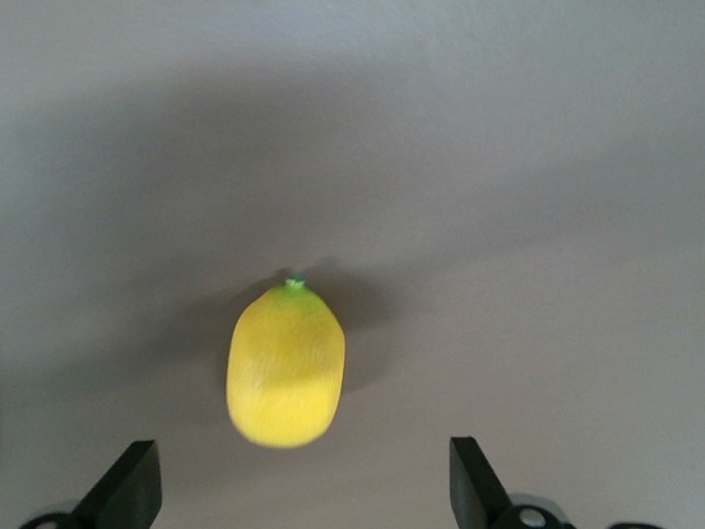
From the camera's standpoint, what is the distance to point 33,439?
12.10 inches

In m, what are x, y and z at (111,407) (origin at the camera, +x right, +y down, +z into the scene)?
(-0.150, 0.089, 0.302)

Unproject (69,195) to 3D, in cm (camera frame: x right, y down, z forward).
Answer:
(-14.7, -3.6, 25.1)

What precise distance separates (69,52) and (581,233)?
27.6 centimetres

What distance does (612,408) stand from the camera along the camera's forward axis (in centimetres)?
32.3

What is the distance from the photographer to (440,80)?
240 mm

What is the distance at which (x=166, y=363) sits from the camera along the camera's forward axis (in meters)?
0.292

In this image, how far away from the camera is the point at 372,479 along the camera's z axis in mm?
336

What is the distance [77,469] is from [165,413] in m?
0.078

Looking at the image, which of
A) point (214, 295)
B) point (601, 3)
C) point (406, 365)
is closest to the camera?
point (601, 3)

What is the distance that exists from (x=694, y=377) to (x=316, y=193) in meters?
0.267

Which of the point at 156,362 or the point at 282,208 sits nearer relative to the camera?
the point at 282,208

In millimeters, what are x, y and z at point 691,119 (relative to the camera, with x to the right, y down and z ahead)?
(173, -74, 254)

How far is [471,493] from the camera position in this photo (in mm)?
124

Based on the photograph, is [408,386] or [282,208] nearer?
[282,208]

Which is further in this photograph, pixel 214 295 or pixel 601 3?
pixel 214 295

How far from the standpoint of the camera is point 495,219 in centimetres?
26.9

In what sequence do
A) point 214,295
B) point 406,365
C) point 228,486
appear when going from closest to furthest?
point 214,295 → point 406,365 → point 228,486

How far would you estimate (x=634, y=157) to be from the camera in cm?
26.0

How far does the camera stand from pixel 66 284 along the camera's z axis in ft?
0.884

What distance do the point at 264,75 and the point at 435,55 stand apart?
82 millimetres

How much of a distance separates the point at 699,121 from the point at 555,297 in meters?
0.115

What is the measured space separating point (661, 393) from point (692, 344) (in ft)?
0.123
